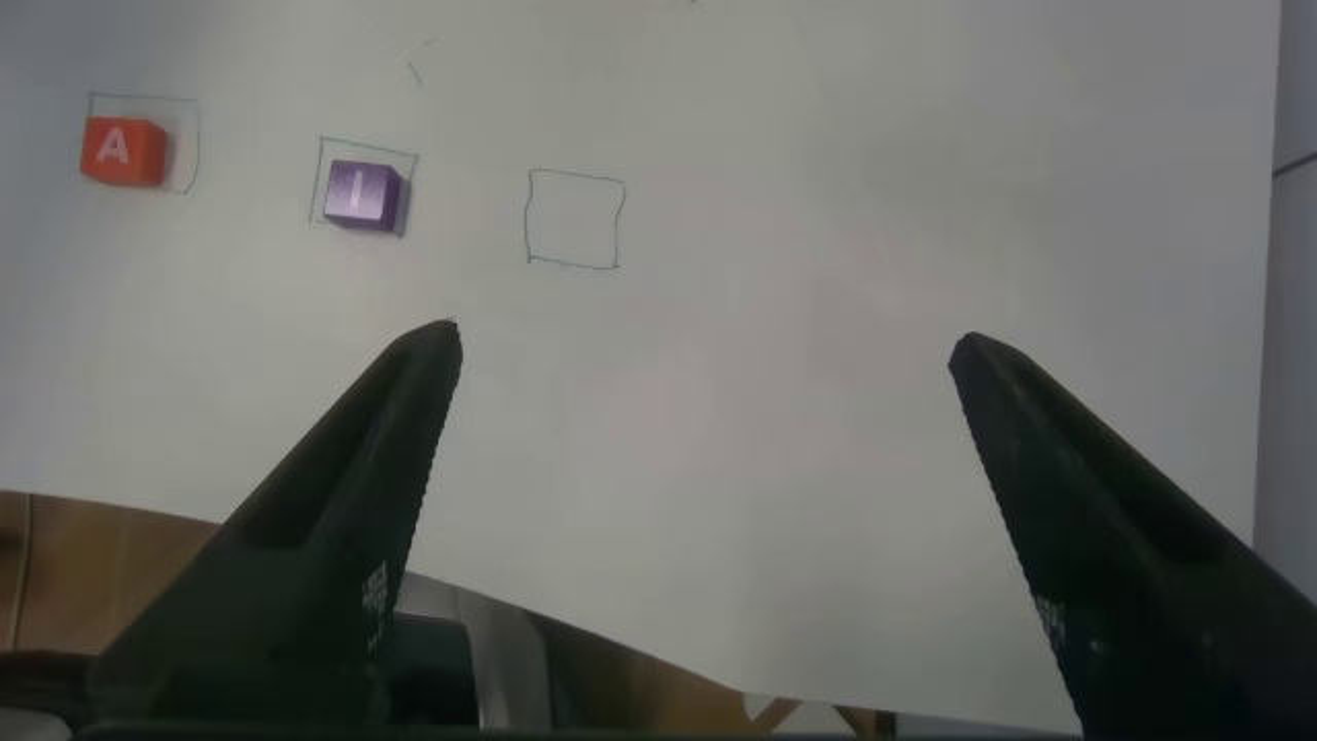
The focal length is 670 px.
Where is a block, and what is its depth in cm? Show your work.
Location: (126, 143)
Opposite edges: (121, 185), (127, 117)
Span in the image = sqrt((127 - 121)^2 + (185 - 117)^2) = 68 px
True span: about 3.4 cm
Depth = focal length * true span / span in the image = 670 * 3.4 / 68 = 33.5 cm
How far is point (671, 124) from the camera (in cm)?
35.0
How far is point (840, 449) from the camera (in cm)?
33.6
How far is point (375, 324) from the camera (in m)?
0.34
